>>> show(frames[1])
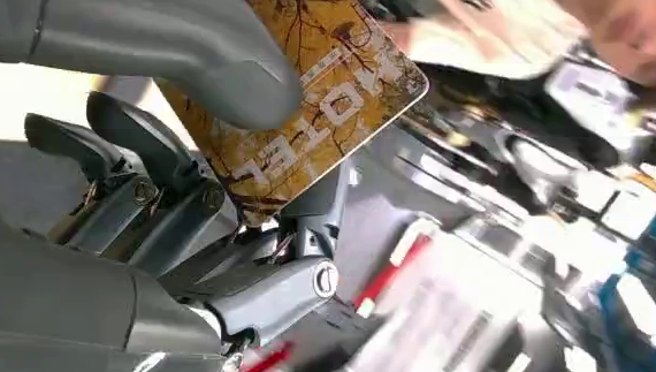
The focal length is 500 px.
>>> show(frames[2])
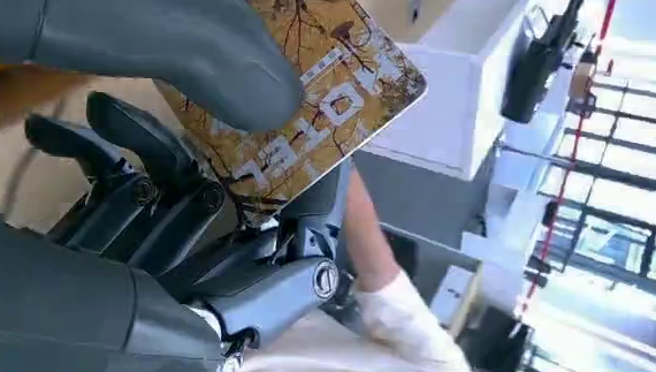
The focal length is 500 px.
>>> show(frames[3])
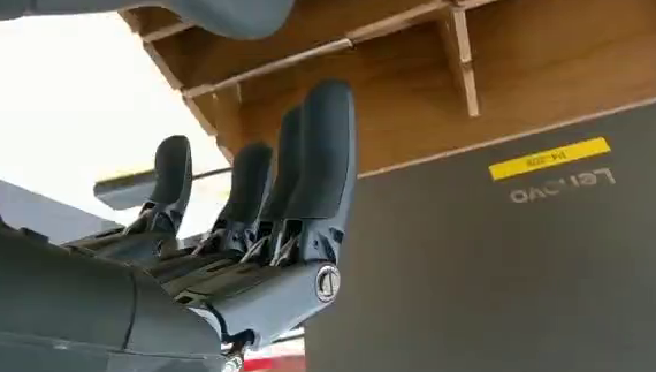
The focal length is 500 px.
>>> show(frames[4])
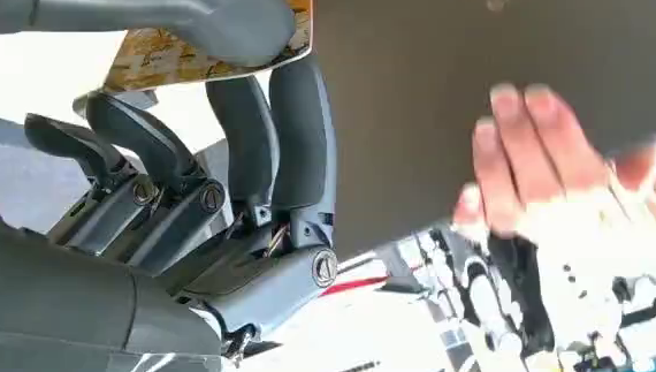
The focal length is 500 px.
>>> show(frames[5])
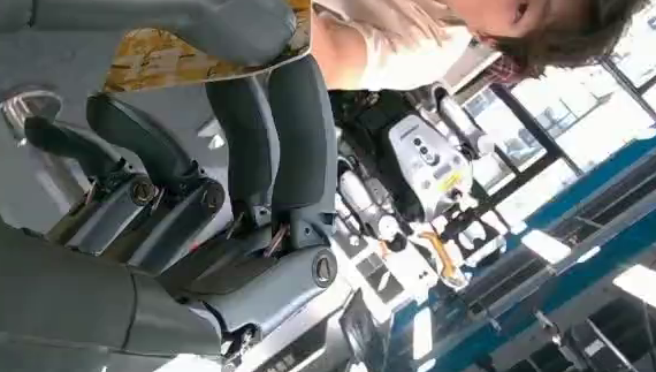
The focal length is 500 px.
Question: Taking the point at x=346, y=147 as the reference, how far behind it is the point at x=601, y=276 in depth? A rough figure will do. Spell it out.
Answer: Five feet.

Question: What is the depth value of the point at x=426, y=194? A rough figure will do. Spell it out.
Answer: Six feet.

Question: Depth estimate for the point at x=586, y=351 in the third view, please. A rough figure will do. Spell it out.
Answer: One foot.

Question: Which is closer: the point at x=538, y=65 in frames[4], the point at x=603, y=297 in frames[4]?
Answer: The point at x=538, y=65 in frames[4].

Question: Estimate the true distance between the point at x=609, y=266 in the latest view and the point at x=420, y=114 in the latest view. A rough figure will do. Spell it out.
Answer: Eight feet.

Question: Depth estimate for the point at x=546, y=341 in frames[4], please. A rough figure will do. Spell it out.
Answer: Six feet.

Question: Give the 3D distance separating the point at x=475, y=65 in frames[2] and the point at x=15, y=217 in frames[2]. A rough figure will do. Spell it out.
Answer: Two feet.

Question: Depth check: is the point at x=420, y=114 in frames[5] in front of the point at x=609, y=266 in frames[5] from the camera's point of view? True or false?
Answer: True.

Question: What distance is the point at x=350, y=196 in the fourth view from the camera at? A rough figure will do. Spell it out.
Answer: One foot.

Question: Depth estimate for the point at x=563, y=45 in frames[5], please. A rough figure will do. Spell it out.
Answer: Two feet.

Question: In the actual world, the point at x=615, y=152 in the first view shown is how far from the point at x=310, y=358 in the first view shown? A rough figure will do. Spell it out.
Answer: Four feet.

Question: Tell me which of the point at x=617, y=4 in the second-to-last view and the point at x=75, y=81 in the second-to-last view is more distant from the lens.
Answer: The point at x=75, y=81 in the second-to-last view.

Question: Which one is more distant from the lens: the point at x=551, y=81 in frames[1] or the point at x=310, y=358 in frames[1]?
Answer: The point at x=551, y=81 in frames[1].

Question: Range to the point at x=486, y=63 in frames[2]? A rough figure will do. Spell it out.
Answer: Two feet.

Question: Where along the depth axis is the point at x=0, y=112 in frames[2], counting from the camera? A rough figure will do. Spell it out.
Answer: One foot.

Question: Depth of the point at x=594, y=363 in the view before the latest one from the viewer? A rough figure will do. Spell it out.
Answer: Six feet.

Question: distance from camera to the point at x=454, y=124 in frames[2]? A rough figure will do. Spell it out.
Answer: Two feet.

